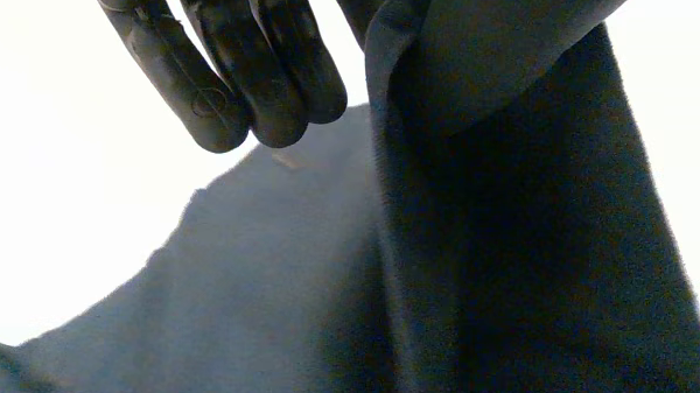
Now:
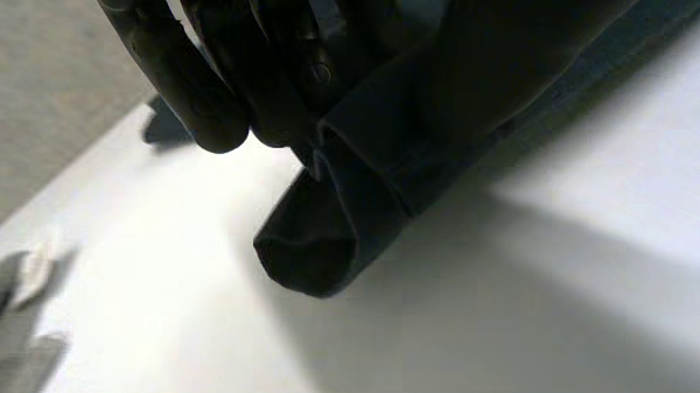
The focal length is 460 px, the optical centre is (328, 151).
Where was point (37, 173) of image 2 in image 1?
out of view
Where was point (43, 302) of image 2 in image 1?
out of view
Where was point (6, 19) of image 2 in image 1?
out of view
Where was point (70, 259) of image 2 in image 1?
out of view
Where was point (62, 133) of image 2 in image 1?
out of view
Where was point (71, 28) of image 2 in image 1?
out of view
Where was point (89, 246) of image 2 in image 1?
out of view
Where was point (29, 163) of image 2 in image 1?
out of view
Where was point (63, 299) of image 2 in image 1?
out of view
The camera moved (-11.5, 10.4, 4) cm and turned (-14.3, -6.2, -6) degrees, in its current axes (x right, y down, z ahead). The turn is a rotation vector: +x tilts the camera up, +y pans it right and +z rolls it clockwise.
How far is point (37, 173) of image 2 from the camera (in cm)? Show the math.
Match in image 1: out of view, so can't triangulate
Depth by eye ≈ 56.6 cm
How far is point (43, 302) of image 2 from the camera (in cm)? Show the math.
Match in image 1: out of view, so can't triangulate
Depth by eye ≈ 28.2 cm
